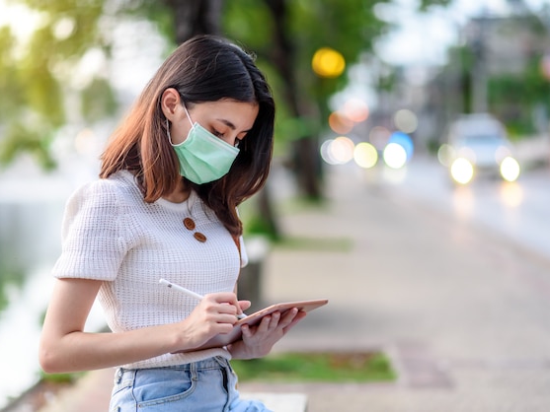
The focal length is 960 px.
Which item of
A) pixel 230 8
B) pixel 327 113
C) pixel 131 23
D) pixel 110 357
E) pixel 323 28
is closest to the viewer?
pixel 110 357

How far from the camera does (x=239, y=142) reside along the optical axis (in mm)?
2925

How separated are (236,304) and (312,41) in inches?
947

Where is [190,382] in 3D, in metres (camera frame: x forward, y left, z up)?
(2.60, 0.23, -0.48)

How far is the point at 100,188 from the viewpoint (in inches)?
99.8

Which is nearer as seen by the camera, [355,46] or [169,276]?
[169,276]

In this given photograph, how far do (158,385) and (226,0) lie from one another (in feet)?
44.8

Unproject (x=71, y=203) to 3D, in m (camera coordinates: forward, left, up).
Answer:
(2.52, 0.53, 0.01)

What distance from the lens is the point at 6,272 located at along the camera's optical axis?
11608mm

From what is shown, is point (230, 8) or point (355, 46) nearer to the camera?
point (230, 8)

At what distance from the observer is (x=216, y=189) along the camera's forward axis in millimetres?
2876

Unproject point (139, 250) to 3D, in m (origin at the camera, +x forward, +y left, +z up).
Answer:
(2.54, 0.36, -0.12)

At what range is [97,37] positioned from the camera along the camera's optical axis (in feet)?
41.6

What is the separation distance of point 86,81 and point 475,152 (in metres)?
21.9

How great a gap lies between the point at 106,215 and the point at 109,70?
12.6 m

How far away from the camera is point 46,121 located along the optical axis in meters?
12.0

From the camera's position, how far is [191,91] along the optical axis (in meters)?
2.59

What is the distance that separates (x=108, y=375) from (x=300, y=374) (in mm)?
1357

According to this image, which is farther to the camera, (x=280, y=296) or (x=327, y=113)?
(x=327, y=113)

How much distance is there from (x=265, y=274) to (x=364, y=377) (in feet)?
13.4

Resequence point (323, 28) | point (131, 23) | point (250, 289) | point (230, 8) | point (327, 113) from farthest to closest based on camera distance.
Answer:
point (327, 113), point (323, 28), point (230, 8), point (131, 23), point (250, 289)

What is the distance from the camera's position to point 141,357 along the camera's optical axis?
2.38 meters

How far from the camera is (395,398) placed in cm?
614
